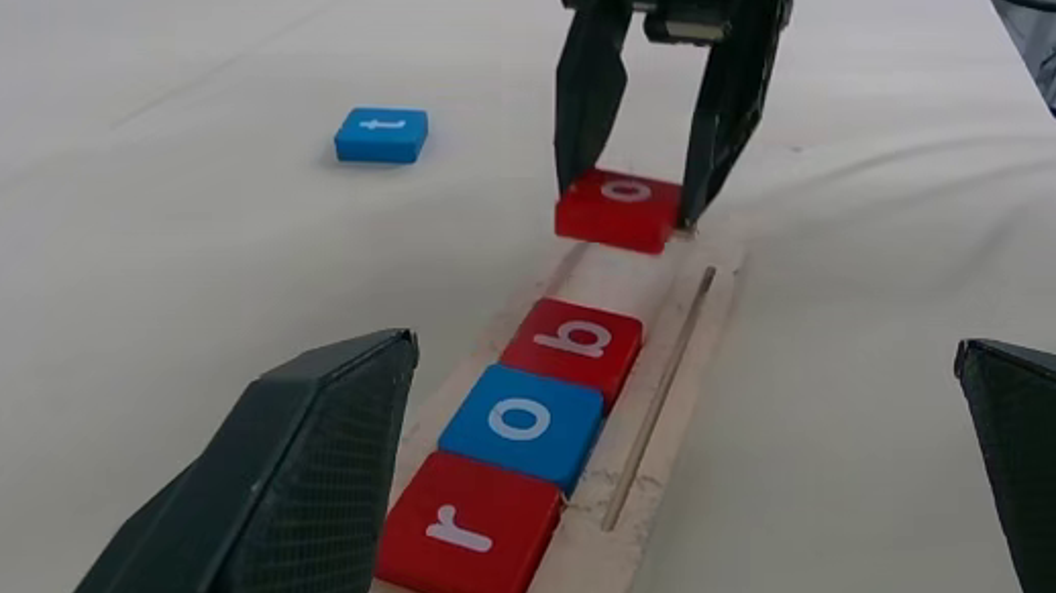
Input: What's the distance to the blue block at (531, 424) from the camera position? Reply in plain English.
Output: Approximately 180 mm.
Input: Quick check: width of the blue block at (531, 424)? Reply in plain English.
Output: Something like 31 mm.
